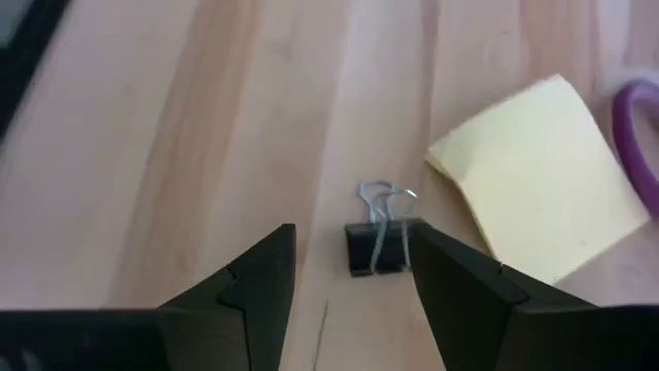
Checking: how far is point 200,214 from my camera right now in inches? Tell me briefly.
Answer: Approximately 5.6 inches.
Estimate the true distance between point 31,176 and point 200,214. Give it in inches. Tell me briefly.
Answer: 3.0 inches or so.
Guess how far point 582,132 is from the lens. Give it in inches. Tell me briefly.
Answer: 6.1 inches, roughly.
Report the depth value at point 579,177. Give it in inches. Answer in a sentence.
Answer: The depth is 5.9 inches.
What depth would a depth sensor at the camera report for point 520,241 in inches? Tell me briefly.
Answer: 5.6 inches, roughly.
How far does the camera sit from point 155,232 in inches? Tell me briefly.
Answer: 5.5 inches, roughly.
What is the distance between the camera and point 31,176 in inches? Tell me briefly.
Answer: 5.7 inches.
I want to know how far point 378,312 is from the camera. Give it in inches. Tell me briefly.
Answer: Roughly 5.3 inches from the viewpoint.
